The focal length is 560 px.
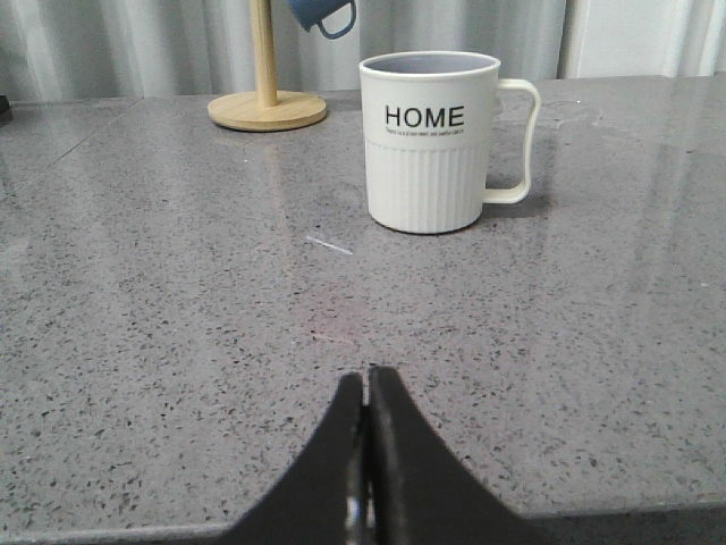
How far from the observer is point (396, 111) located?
315mm

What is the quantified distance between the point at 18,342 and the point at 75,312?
2.8cm

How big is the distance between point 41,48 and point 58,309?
0.55 m

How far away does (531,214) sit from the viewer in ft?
1.21

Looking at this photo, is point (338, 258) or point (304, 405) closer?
point (304, 405)

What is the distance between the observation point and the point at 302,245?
0.34 m

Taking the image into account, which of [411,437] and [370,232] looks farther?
[370,232]

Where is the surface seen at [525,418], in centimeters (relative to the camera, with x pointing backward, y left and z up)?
(-21.0, -6.2, -5.9)

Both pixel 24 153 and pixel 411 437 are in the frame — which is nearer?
pixel 411 437

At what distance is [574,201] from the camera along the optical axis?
387mm

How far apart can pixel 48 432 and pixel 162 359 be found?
51mm

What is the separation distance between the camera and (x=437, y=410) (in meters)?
0.21

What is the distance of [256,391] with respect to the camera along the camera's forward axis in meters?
0.23

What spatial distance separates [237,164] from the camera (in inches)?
18.74

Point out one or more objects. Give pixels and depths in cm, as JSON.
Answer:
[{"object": "cup", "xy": [437, 141], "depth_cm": 31.8}]

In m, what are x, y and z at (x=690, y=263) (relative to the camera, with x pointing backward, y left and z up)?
(-0.308, -0.180, -0.003)

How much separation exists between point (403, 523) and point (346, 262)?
25.7 centimetres

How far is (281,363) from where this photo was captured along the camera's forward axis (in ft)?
0.79
